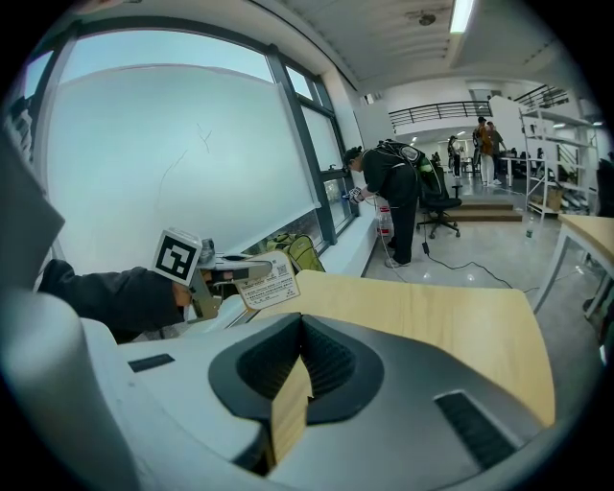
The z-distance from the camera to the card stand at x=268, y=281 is 27.3 centimetres.
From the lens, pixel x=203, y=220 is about 60.6 centimetres away.
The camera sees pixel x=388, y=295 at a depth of 29.4 centimetres.
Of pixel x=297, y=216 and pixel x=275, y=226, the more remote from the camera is pixel x=297, y=216.
